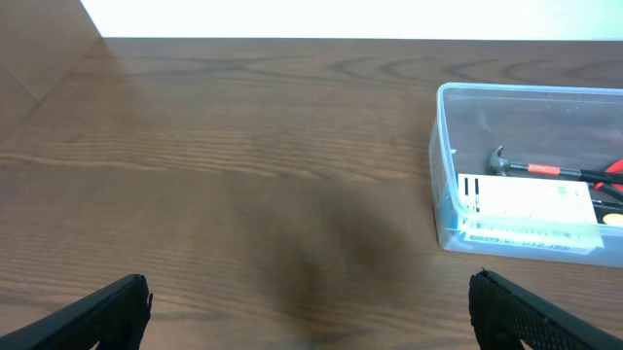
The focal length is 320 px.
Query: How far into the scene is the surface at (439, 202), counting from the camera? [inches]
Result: 13.5 inches.
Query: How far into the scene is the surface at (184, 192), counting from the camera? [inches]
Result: 16.3 inches.
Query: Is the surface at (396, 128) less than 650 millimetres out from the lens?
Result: Yes.
